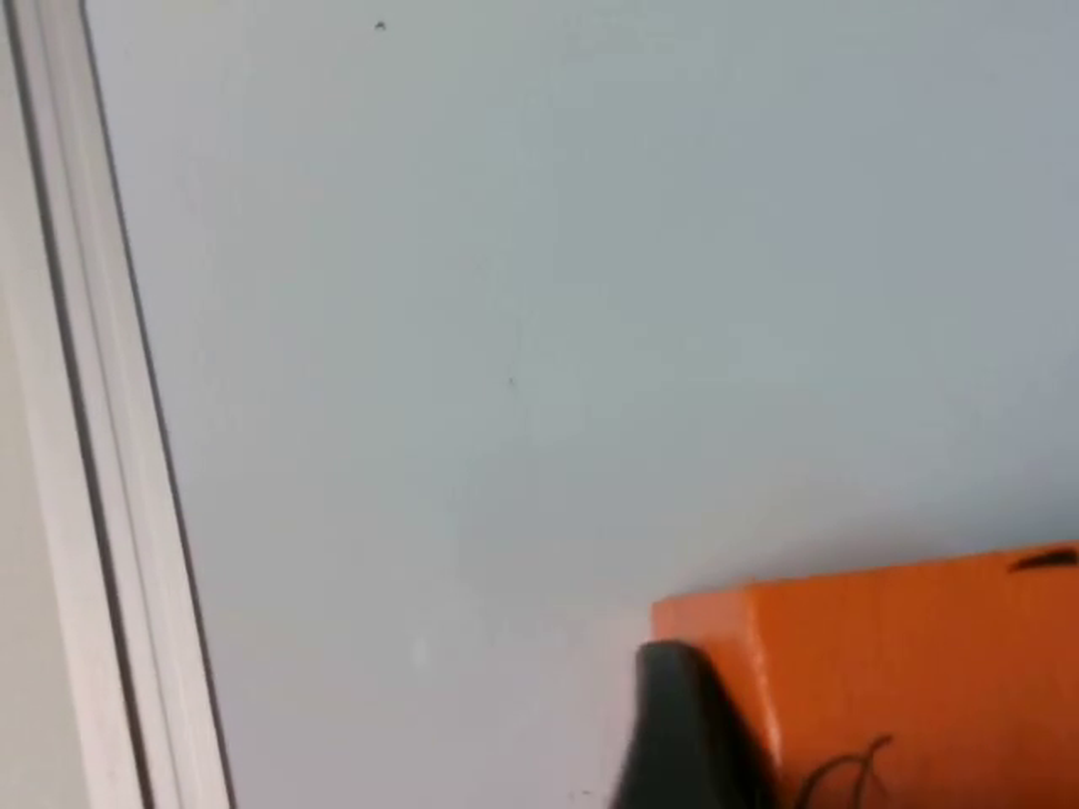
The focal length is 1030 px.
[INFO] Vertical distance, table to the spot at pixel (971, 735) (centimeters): 6.5
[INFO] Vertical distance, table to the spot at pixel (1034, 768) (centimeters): 6.6
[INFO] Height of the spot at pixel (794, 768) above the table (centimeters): 6.4
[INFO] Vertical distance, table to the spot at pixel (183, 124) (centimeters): 0.0
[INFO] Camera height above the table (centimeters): 16.1
